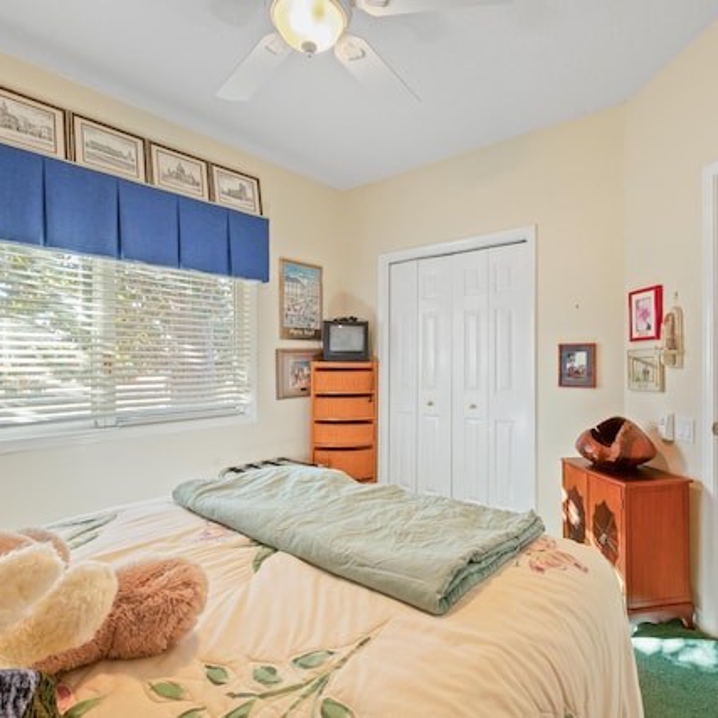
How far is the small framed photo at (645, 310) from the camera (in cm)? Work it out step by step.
Edge pixels: (645, 287), (646, 341)
Actual span ~ 29.1 cm
Apparent span = sqrt((646 - 645)**2 + (341 - 287)**2) = 54 px
Focal length ~ 440 px
Depth = focal length * actual span / apparent span = 440 * 29.1 / 54 = 237.1 cm
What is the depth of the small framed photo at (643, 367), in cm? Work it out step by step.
Edge pixels: (645, 348), (645, 391)
Actual span ~ 23.4 cm
Apparent span = 391 - 348 = 43 px
Depth = focal length * actual span / apparent span = 440 * 23.4 / 43 = 239.4 cm
